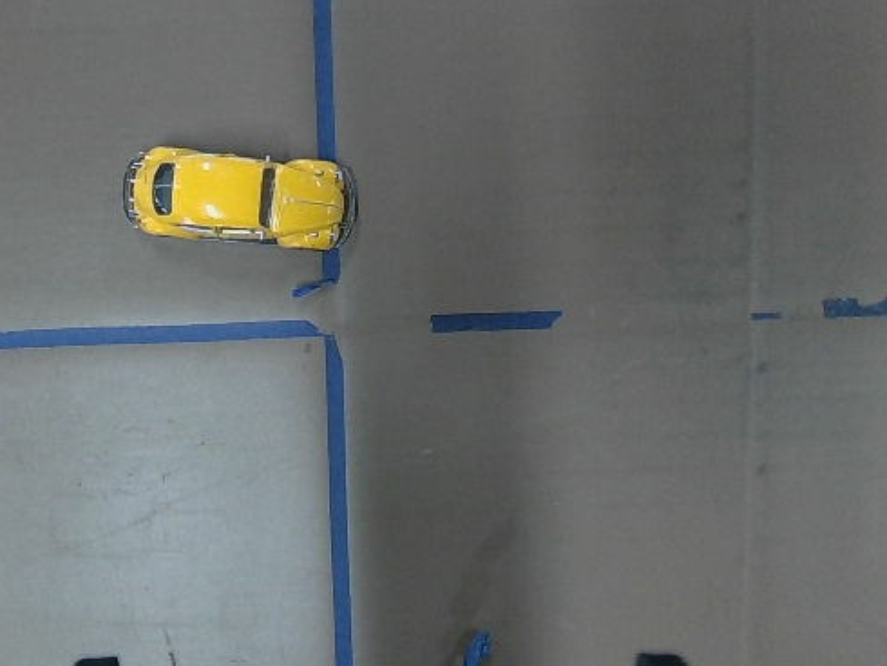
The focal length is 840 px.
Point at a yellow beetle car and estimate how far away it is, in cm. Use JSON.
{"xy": [181, 192], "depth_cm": 43.6}
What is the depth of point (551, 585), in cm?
49.6
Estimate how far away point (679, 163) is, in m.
0.47
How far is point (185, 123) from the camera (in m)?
0.48
